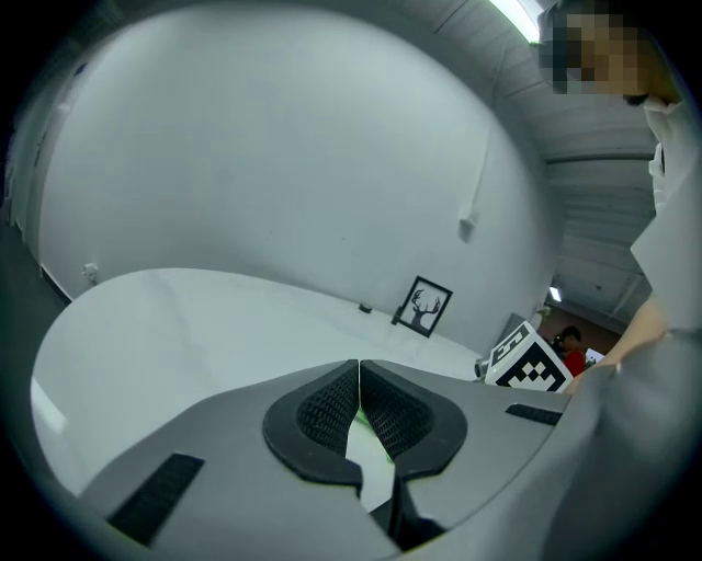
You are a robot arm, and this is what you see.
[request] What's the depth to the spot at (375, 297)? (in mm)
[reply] 679 mm.
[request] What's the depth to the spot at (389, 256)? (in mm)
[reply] 649 mm.
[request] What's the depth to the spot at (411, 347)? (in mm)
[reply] 470 mm.
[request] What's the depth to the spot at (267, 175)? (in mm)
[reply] 457 mm.
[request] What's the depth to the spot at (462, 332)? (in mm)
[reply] 903 mm.
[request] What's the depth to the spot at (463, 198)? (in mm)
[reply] 669 mm.
